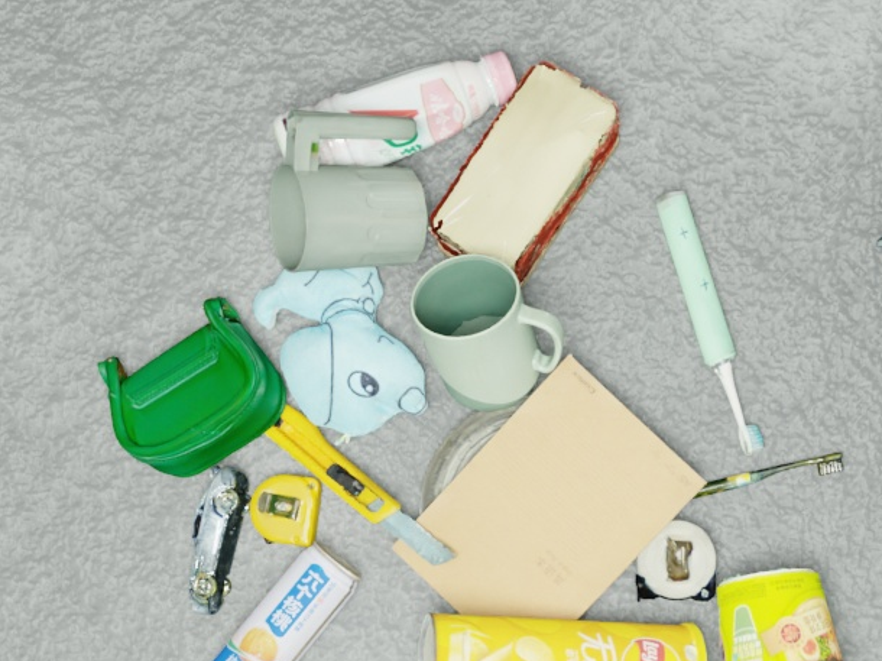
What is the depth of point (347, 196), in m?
0.995
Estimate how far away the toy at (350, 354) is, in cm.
107.6
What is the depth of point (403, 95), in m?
1.045
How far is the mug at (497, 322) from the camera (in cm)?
103.0
